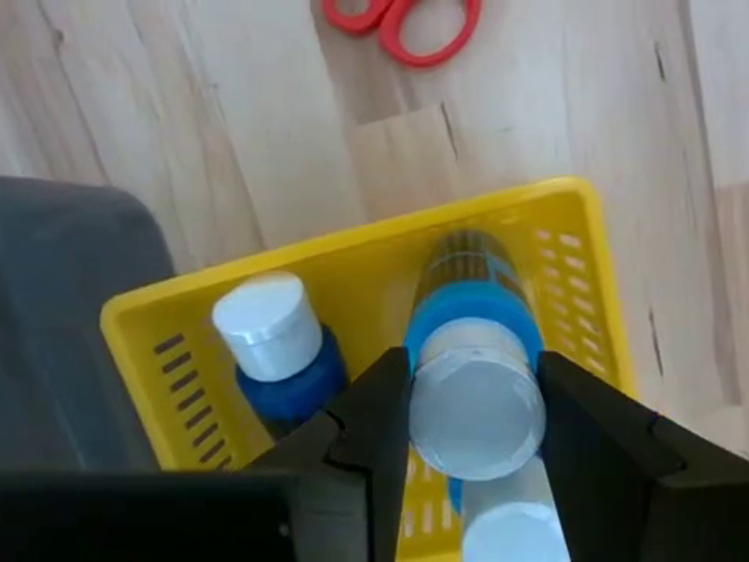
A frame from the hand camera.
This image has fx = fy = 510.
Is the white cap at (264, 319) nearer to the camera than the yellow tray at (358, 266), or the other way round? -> Closer: the white cap
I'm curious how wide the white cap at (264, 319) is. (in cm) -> I'd say 2.6 cm.
